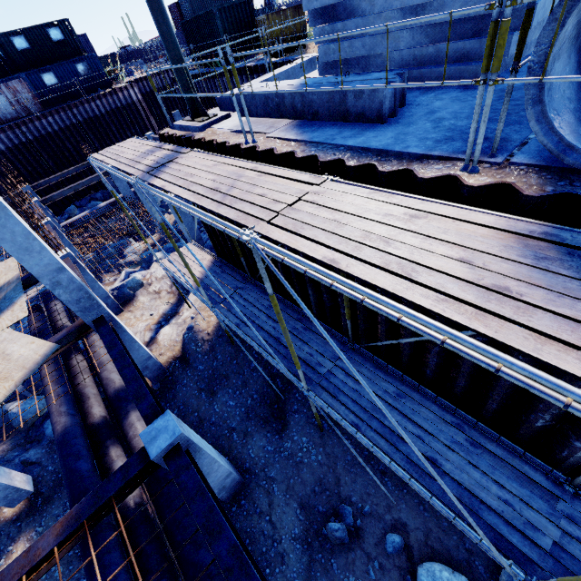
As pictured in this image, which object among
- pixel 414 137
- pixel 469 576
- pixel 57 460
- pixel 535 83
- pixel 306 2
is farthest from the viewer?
pixel 57 460

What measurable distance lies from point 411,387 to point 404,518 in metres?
2.83

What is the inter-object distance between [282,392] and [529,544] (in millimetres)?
6073

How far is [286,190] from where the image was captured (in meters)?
3.98

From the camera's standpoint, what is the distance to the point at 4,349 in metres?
8.03

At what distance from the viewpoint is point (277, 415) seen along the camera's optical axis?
866 centimetres

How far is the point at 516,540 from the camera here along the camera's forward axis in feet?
13.0

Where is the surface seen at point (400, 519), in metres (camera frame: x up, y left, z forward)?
(-4.80, -2.31, 6.09)

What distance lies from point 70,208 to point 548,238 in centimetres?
3022

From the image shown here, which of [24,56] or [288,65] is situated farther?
[24,56]

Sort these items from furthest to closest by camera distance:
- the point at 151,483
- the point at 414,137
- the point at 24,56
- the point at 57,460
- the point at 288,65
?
the point at 24,56
the point at 57,460
the point at 288,65
the point at 151,483
the point at 414,137

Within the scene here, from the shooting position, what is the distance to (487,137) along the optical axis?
3.51 meters

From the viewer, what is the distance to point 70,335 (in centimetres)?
816

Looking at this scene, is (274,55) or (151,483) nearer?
(151,483)

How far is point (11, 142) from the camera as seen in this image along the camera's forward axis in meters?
22.6

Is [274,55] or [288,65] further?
[274,55]

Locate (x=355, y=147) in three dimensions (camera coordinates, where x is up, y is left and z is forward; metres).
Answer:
(2.08, -0.94, 4.23)

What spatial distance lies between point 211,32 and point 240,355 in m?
19.1

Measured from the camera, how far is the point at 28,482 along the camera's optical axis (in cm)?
909

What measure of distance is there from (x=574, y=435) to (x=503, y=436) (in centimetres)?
132

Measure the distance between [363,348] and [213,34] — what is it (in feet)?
66.3

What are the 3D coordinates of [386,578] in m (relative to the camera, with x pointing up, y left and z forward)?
(-5.53, -1.84, 5.57)

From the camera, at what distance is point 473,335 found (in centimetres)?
403
